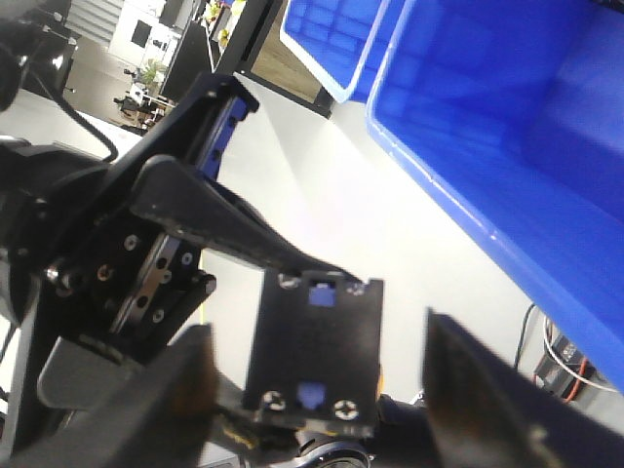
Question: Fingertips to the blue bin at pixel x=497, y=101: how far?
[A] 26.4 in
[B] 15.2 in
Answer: B

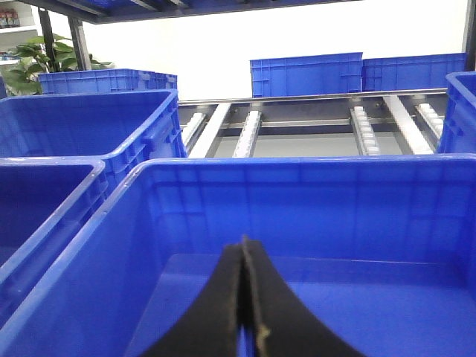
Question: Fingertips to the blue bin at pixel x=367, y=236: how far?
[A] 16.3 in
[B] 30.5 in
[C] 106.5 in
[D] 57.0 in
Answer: A

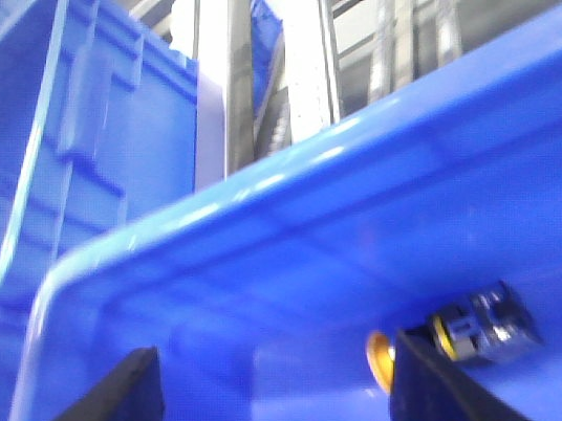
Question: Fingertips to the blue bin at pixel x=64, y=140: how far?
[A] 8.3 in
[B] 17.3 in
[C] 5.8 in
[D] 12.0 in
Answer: D

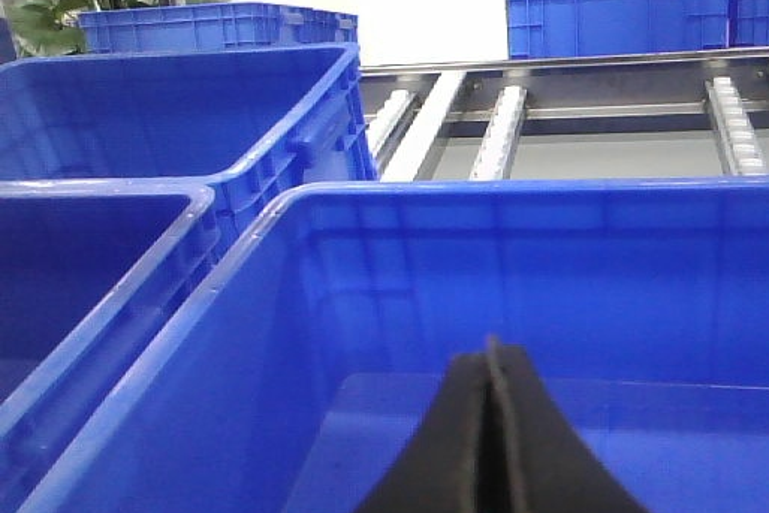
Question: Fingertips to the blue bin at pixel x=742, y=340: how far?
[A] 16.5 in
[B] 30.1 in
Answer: A

